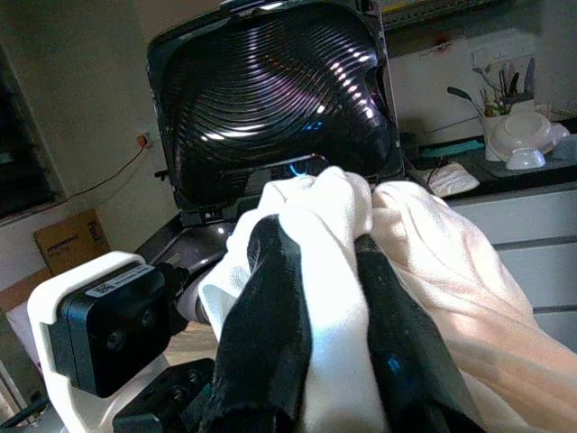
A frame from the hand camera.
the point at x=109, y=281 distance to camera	5.6 in
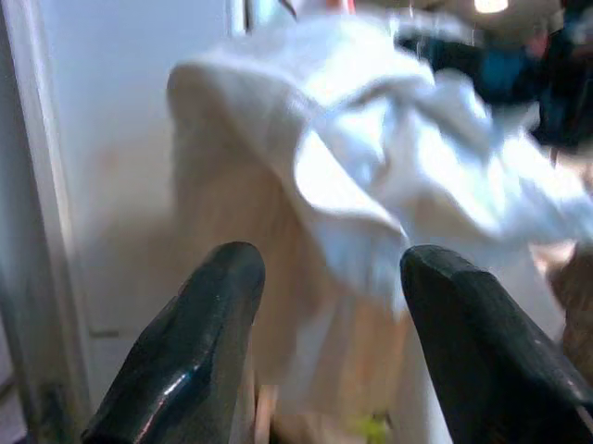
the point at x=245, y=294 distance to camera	3.2 in
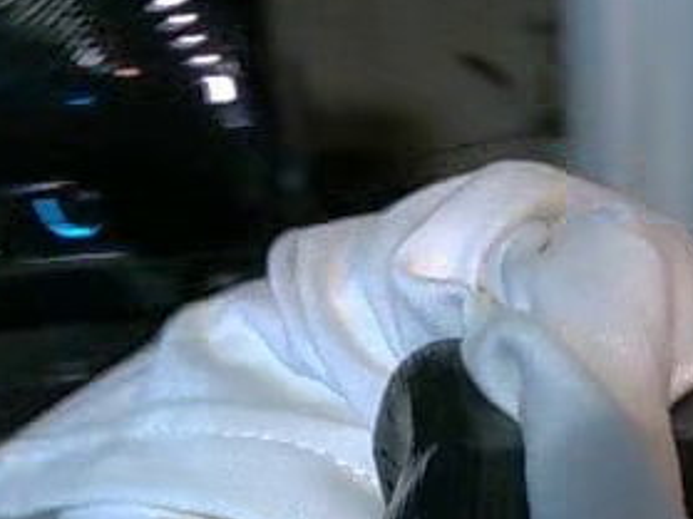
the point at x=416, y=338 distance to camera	4.2 in
